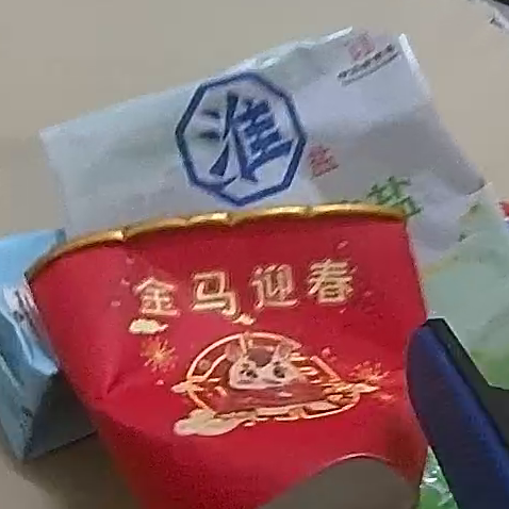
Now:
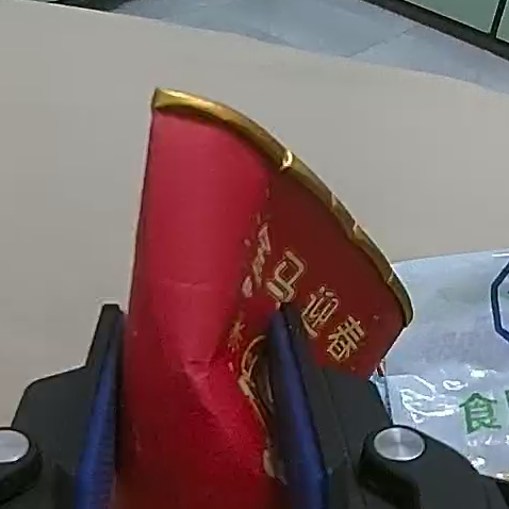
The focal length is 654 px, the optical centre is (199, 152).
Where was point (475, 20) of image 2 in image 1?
out of view
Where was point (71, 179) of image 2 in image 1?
out of view
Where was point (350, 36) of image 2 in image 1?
out of view
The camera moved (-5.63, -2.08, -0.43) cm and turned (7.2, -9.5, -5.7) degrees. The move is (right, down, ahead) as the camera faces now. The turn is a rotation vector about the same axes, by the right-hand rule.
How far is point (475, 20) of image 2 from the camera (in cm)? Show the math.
Same point in image 1: out of view, so can't triangulate
Depth ~ 211.7 cm
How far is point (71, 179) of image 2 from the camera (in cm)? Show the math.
Same point in image 1: out of view, so can't triangulate
Depth ~ 29.9 cm
